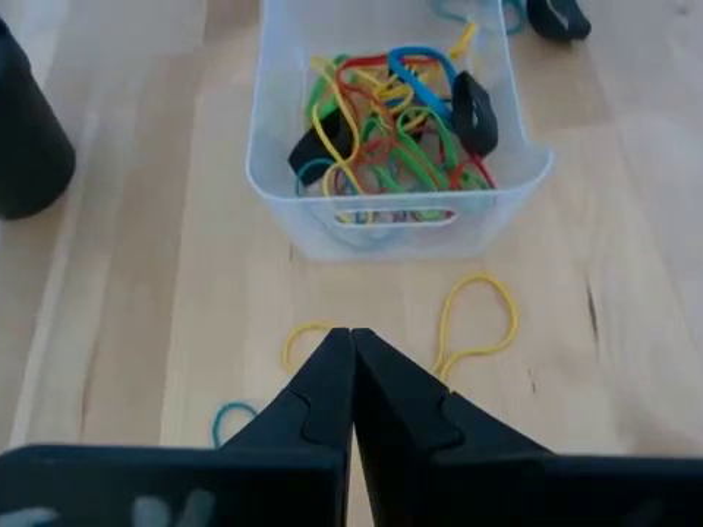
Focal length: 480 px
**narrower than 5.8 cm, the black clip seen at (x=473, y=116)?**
Yep

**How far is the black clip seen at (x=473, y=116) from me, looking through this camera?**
27 cm

